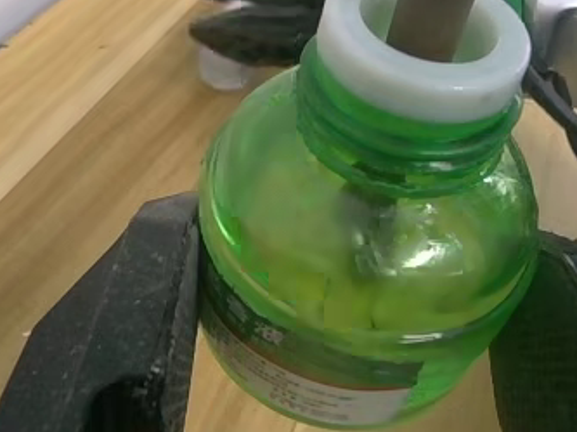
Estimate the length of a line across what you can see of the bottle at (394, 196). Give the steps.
True size ≈ 4.0 cm
Edges: (199, 199), (532, 194)
Apparent size = √((532 - 199)² + (199 - 194)²) = 333 px
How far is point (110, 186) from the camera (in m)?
0.299
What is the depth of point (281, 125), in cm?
7.8
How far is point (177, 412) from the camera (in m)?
0.073
